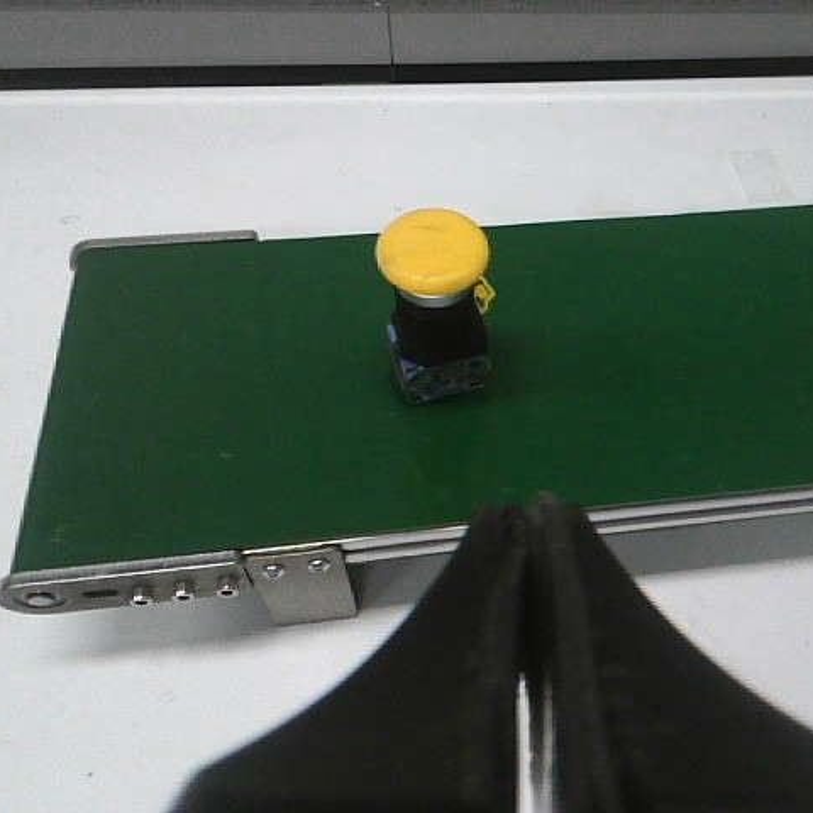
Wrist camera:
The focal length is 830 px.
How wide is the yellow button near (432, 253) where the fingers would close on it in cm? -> 3.7
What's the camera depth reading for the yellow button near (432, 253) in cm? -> 27.5
